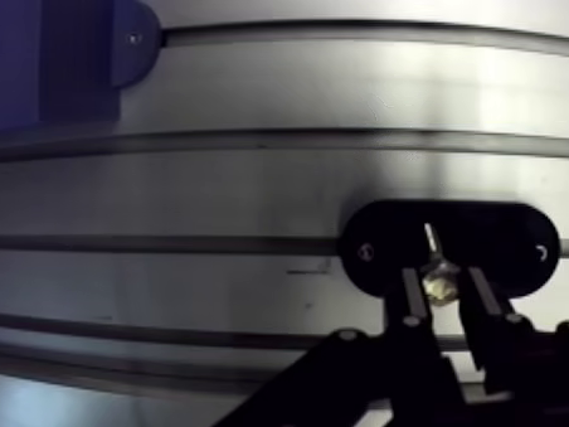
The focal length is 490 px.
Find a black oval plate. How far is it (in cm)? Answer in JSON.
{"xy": [512, 242], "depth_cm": 21.3}
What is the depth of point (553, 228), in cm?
21.3
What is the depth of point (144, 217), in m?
0.221
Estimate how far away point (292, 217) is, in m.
0.221
